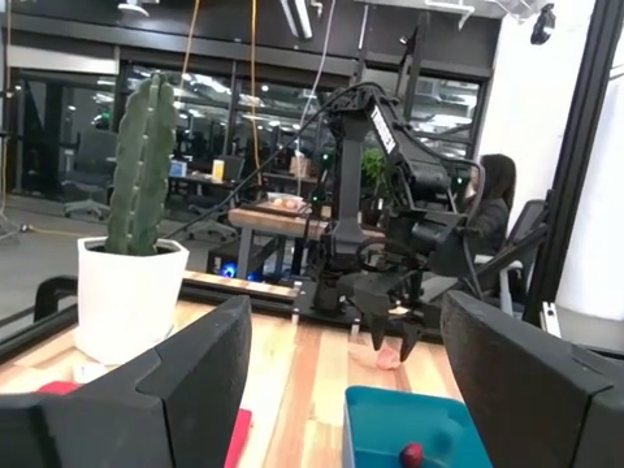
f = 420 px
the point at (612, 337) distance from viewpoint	329.1 centimeters
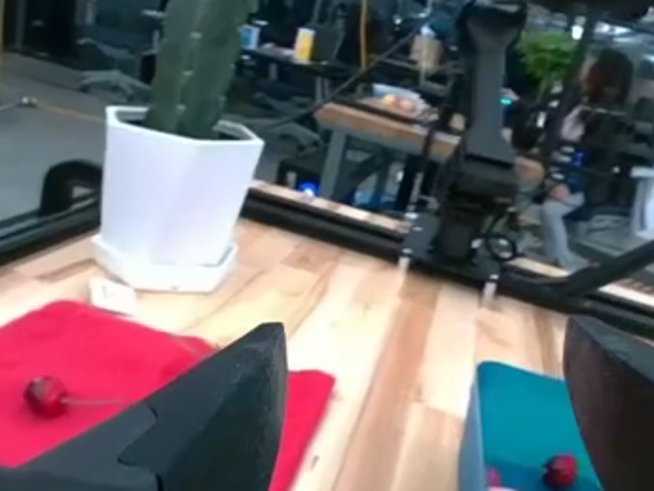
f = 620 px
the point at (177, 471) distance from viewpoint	6.3 centimeters
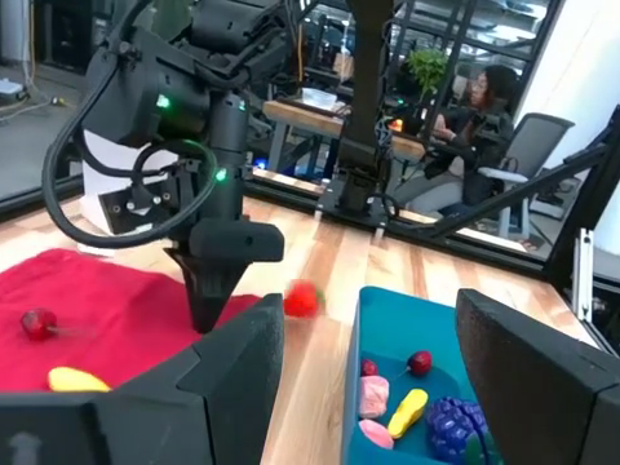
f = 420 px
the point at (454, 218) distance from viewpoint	72.0 centimeters
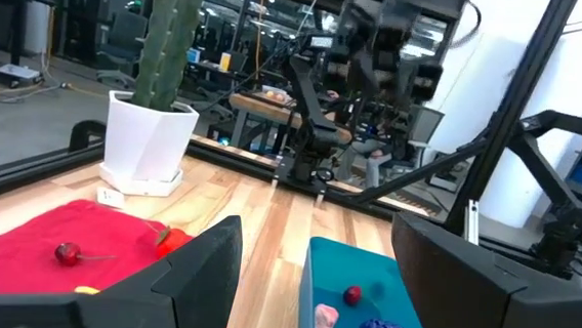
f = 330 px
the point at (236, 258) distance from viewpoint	9.4 centimeters
